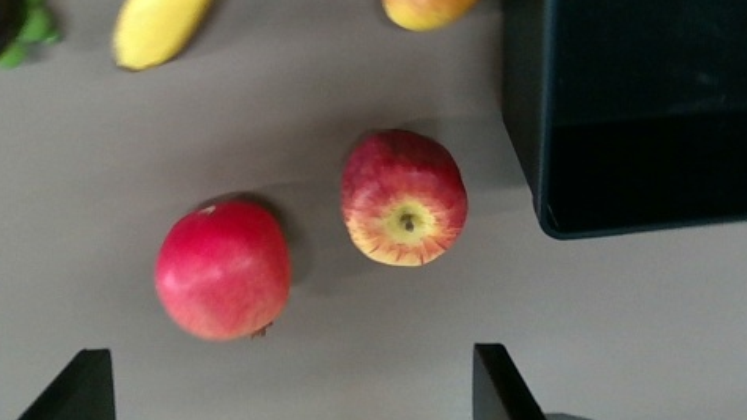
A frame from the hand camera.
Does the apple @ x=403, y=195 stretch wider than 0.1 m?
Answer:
no
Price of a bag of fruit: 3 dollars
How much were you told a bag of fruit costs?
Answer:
3 dollars
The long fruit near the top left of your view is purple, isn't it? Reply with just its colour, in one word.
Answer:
Yellow
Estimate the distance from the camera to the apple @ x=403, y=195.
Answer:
0.311 m
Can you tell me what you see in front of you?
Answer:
I see a pomegranate and a red apple on a plain grey surface, with more fruit partly in view along the top and a dark open bin at the upper right.
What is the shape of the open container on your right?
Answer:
Rectangular with rounded corners
